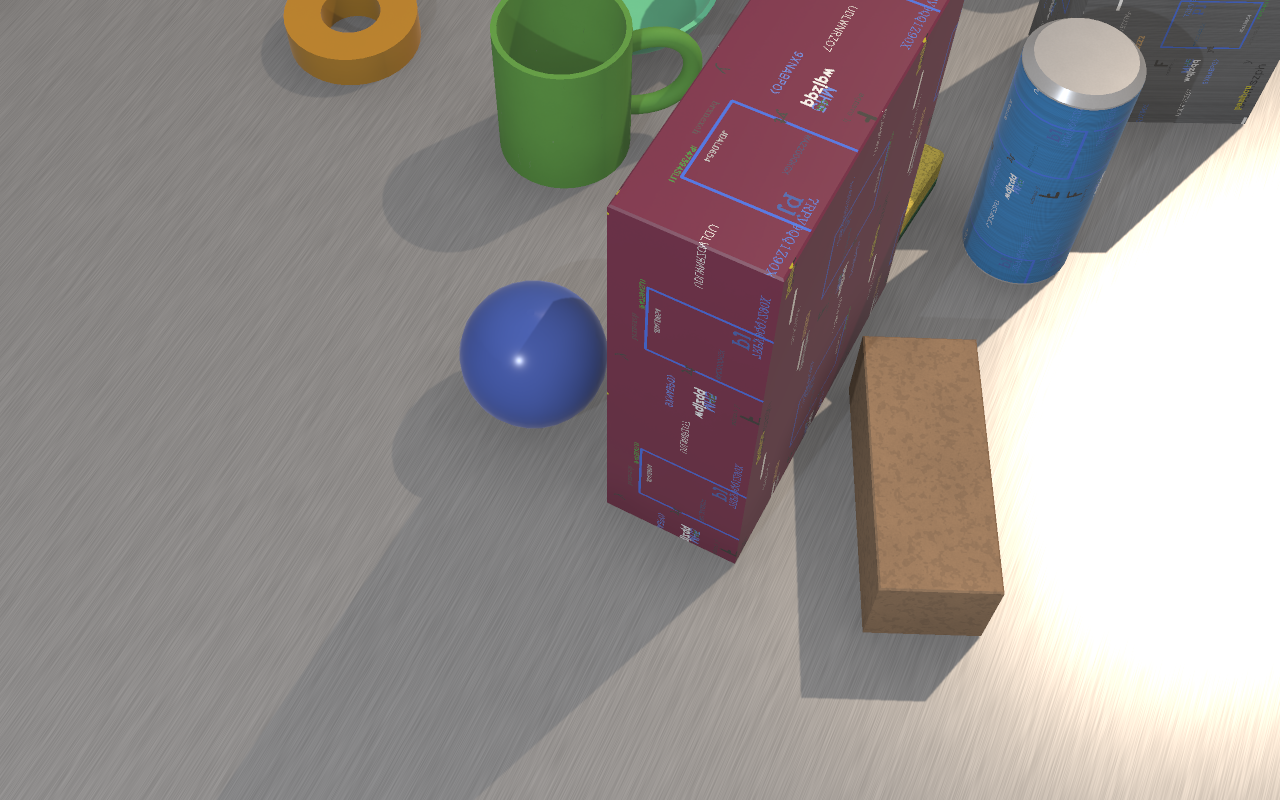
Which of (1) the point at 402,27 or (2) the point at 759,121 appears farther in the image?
(1) the point at 402,27

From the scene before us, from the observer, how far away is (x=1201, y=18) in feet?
2.384

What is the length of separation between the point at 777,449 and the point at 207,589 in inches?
9.97

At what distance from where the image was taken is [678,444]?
0.590 m

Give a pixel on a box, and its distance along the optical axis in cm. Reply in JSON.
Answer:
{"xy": [923, 488], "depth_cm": 62.2}

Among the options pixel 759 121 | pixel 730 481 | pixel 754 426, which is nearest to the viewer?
pixel 759 121

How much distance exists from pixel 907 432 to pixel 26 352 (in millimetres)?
413

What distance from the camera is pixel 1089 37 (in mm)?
638

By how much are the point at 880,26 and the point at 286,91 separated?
38.1cm

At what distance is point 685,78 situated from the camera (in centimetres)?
75.0

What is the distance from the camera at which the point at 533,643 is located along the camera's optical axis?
0.631 meters

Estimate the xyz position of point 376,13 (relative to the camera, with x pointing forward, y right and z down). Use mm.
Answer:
(814, -145, -212)

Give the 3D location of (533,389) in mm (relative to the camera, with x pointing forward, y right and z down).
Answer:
(638, -46, -5)

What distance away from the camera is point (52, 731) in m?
0.607

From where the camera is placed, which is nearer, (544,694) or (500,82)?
(544,694)

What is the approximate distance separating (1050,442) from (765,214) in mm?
265

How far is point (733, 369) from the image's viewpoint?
0.527 metres

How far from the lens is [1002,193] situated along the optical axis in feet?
2.251
